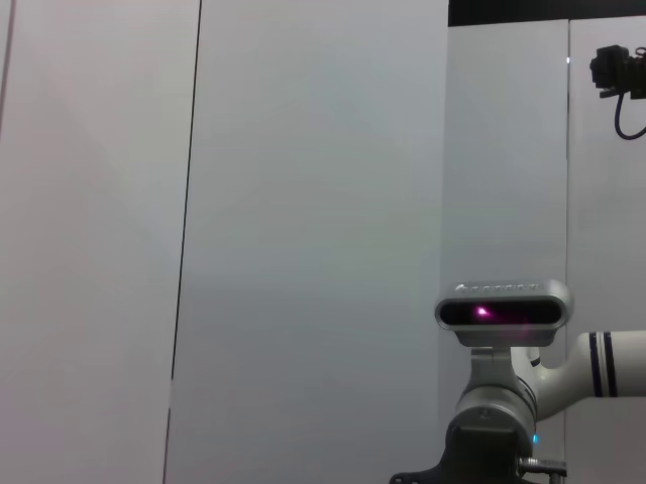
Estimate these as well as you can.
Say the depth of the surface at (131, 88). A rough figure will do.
75 cm.

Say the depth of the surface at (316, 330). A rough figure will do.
84 cm.

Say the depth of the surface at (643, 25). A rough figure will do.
150 cm.

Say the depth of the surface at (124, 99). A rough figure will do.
74 cm.

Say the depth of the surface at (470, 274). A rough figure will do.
149 cm.

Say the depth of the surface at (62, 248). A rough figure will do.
63 cm.

